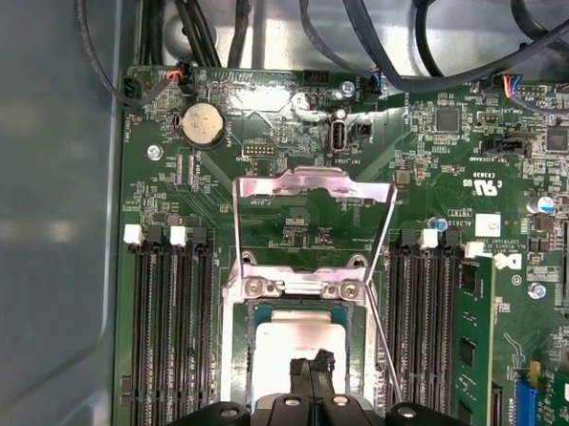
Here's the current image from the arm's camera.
What's the depth of the spot at x=542, y=266 in this frame?
about 192 mm

What's the depth of the cpu seen at x=285, y=334 in this frame?
about 180 mm

At what distance from the camera does the spot at x=111, y=331 appear?
about 182 mm

What depth does the camera see the spot at x=415, y=124 at?
about 193 mm

Tell me how far it is between the cpu seen at x=285, y=334 and the spot at x=542, y=266.
about 137 mm

What's the depth to the spot at x=178, y=137?
about 189 mm

